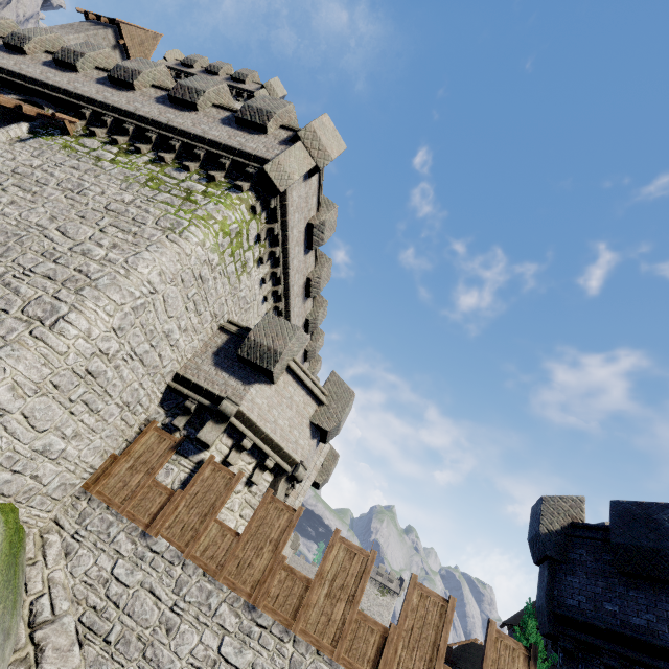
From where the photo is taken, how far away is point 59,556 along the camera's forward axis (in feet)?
25.3

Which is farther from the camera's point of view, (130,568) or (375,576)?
(375,576)

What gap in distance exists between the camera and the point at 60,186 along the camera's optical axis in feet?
31.3

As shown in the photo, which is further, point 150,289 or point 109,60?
point 109,60

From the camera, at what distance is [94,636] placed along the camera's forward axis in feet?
22.9

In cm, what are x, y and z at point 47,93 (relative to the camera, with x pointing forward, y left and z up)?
(1234, 1059, 889)

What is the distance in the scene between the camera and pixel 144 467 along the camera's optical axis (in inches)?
356

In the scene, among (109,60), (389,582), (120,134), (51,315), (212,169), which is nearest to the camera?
(51,315)

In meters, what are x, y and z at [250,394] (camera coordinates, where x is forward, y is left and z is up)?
(10.24, 2.58, -1.84)

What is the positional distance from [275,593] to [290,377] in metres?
5.79

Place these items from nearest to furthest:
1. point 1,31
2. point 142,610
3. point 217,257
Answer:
point 142,610
point 217,257
point 1,31

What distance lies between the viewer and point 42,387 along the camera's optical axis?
6551mm

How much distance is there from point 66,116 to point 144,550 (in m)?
13.5

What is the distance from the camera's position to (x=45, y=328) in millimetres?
6664

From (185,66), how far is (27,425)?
3276 centimetres

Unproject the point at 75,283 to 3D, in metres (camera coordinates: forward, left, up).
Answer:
(7.40, 5.73, 1.12)

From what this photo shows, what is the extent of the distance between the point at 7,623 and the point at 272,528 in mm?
4980

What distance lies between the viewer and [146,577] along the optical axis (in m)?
7.64

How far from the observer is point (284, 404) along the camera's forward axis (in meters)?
11.1

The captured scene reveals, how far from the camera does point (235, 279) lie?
11.2 meters

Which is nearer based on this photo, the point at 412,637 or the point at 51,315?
the point at 51,315

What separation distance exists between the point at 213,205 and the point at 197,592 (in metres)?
9.78

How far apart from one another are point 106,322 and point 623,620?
14.2 meters
